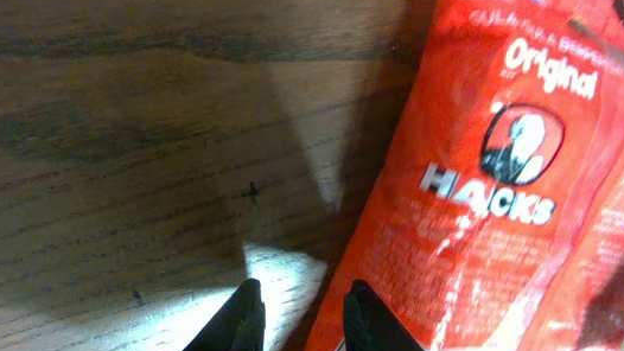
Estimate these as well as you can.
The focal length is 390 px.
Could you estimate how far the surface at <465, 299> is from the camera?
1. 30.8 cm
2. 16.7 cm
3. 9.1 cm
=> 3.
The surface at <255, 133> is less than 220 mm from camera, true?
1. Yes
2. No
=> 1.
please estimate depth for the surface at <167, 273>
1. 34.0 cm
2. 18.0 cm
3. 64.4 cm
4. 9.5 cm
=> 4.
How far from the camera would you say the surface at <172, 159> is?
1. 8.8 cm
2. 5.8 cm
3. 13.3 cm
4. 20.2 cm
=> 1.
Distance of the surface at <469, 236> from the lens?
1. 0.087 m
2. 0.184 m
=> 1.
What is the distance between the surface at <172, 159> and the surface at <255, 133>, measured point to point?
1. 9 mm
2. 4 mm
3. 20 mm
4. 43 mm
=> 3.
